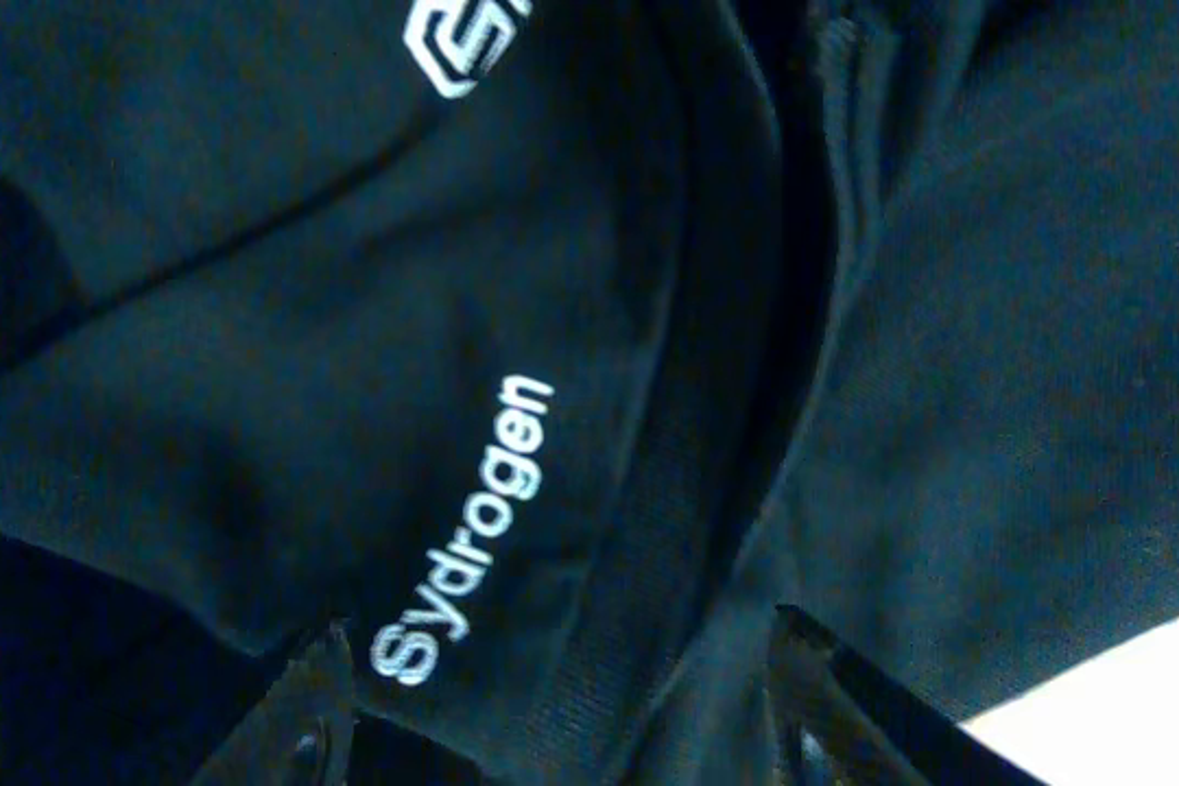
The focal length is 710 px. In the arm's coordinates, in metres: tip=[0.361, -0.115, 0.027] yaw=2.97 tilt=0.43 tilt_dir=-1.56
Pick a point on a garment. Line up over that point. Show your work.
Garment: at (529, 352)
Going straight down, the gripper lands at: (567, 600)
Gap right in the picture ≈ -0.007 m
Gap up in the picture ≈ 0.039 m
Picture right, in the arm's axes = (cos(yaw), sin(yaw)) = (cos(2.97), sin(2.97)) = (-0.985, 0.171)
Picture up, in the arm's axes = (-sin(yaw), cos(yaw)) = (-0.171, -0.985)
Move = gap right × picture right + gap up × picture up = -0.007 × (-0.985, 0.171) + 0.039 × (-0.171, -0.985) = (0.000, -0.040) m
New position = tip + move = (0.361, -0.115) + (0.000, -0.040) = (0.361, -0.155) m
Length of the move = √(0.000² + (-0.040)²) = 0.040 m
Already lined up (within 0.02 m)? 0.040 ≥ 0.02, so no
